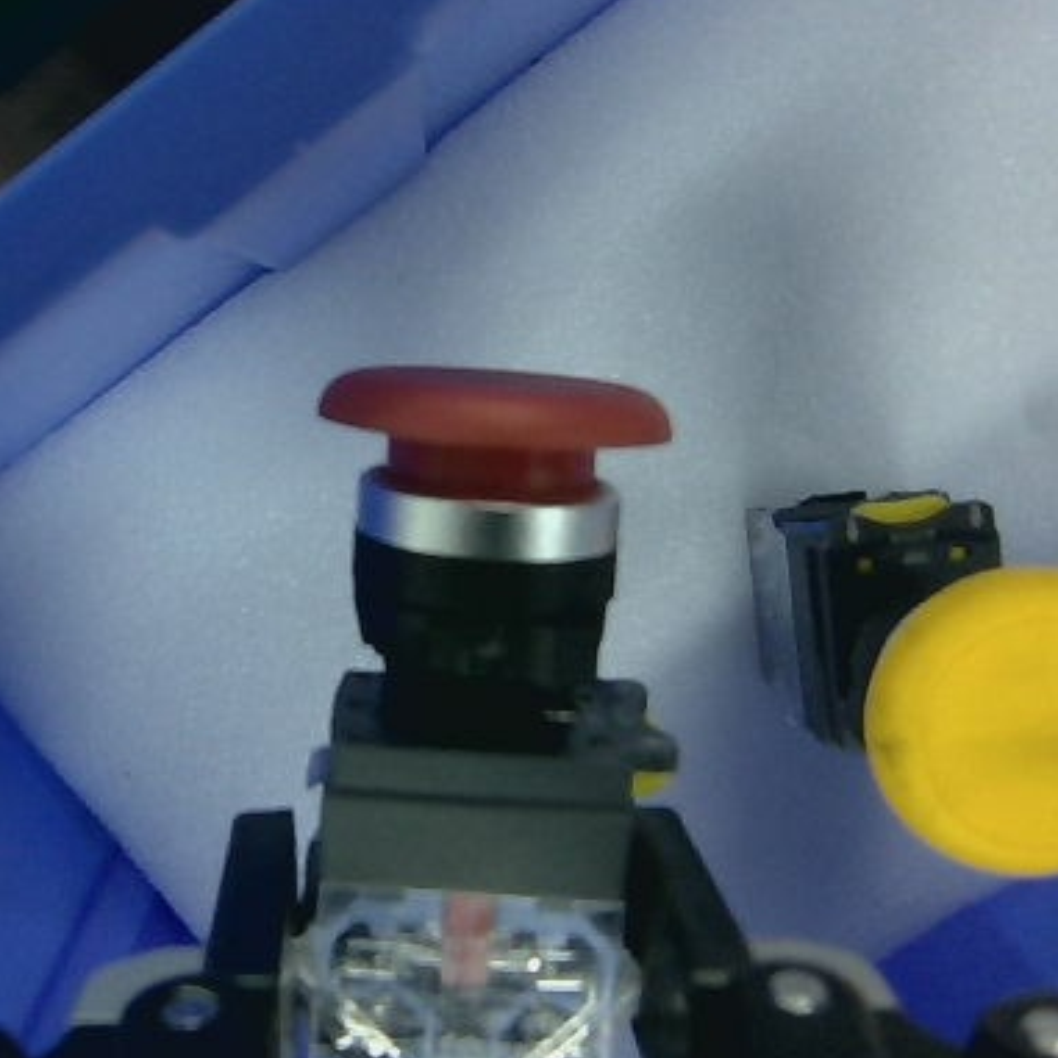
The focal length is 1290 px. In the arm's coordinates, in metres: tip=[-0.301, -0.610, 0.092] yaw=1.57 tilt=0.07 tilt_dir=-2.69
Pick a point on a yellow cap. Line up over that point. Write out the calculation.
Yellow cap: at (1028, 709)
Spot straight below the gripper: (453, 884)
Gap right in the image: about 0.081 m
Gap up in the image: about 0.014 m
Image right, in the arm's axes = (cos(yaw), sin(yaw)) = (cos(1.57), sin(1.57)) = (0.001, 1.000)
Image up, in the arm's axes = (-sin(yaw), cos(yaw)) = (-1.000, 0.001)
Move = gap right * image right + gap up * image up = 0.081 * (0.001, 1.000) + 0.014 * (-1.000, 0.001) = (-0.014, 0.081) m
Goal = tip + move = (-0.301, -0.610) + (-0.014, 0.081) = (-0.315, -0.529) m
Length of the move = sqrt((-0.014)^2 + 0.081^2) = 0.082 m
Already lined up (within 0.02 m)? 0.082 >= 0.02, so no
